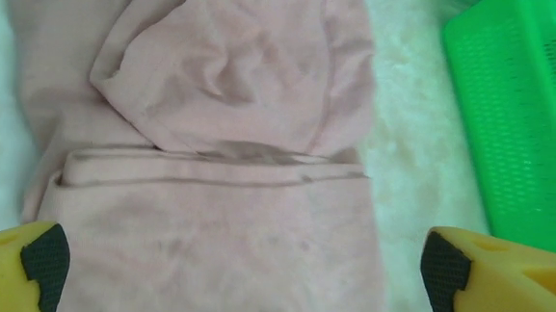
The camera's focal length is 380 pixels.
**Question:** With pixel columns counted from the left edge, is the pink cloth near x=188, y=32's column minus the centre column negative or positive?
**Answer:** Negative.

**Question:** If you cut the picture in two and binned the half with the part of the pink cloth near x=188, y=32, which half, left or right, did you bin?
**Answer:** Left.

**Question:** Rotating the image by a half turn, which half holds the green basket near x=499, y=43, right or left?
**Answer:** Left.

